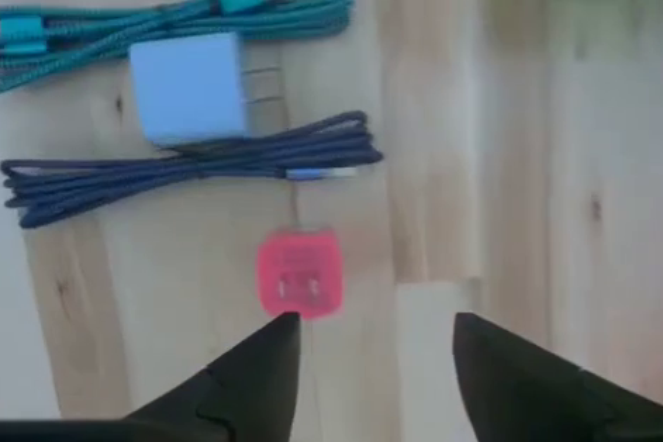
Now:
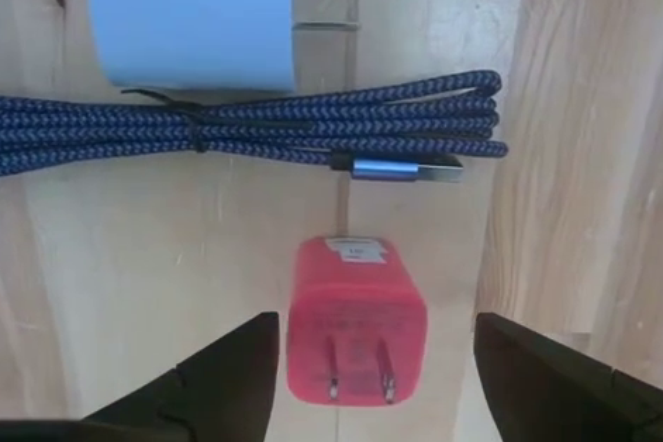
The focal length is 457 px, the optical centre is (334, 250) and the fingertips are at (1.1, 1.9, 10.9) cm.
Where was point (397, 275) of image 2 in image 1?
[323, 233]
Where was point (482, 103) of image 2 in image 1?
[359, 128]
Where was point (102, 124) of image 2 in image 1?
[143, 169]
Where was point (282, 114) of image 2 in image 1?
[244, 149]
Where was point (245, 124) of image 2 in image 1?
[225, 158]
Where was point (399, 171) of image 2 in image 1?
[314, 173]
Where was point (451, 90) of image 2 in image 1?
[339, 123]
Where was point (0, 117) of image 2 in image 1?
[86, 171]
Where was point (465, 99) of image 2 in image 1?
[348, 127]
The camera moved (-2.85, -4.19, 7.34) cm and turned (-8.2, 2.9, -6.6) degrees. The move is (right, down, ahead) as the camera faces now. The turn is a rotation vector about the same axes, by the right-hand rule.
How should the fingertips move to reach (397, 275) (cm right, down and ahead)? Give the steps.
In image 1: (323, 233)
Lens distortion: small
With the camera's turn undone = (323, 233) rotated by (8.2, -2.9, 6.6) degrees = (305, 164)
Disparity in y = 164 - 275 = -111 px
Pixels from centre = 164 - 250 = -86 px
Depth = (focal length * move down - pixels from centre * move ahead) / disparity = (457 * (-4.19) - (-86) * 7.34) / (-111) = (-1914.83 - (-631.24)) / (-111) = -1283.59 / (-111) = 11.6 cm
Right of the camera = (x - centre x) * depth / focal length = (397 - 334) * 11.6 / 457 = 1.6 cm
Down from the camera = (y - centre y) * depth / focal length = (275 - 250) * 11.6 / 457 = 0.6 cm
From the fingertips = (right, down, depth) - fingertips = (1.6, 0.6, 11.6) - (1.1, 1.9, 10.9) = (0.5, -1.3, 0.7) cm
Is that point where the fingertips would close? maybe
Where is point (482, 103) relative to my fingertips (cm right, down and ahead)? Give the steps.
In image 1: (359, 128)
Lens distortion: small
With the camera's turn undone = (359, 128) rotated by (8.2, -2.9, 6.6) degrees = (355, 58)
Disparity in x = 355 - 482 = -127 px
Pixels from centre = 355 - 334 = 21 px
Depth = (focal length * move right - pixels from centre * move ahead) / disparity = (457 * (-2.85) - 21 * 7.34) / (-127) = (-1302.45 - 154.14) / (-127) = -1456.59 / (-127) = 11.5 cm
Right of the camera = (x - centre x) * depth / focal length = (482 - 334) * 11.5 / 457 = 3.7 cm
Down from the camera = (y - centre y) * depth / focal length = (103 - 250) * 11.5 / 457 = -3.7 cm
From the fingertips = (right, down, depth) - fingertips = (3.7, -3.7, 11.5) - (1.1, 1.9, 10.9) = (2.6, -5.6, 0.6) cm
Is that point where the fingertips would close? no
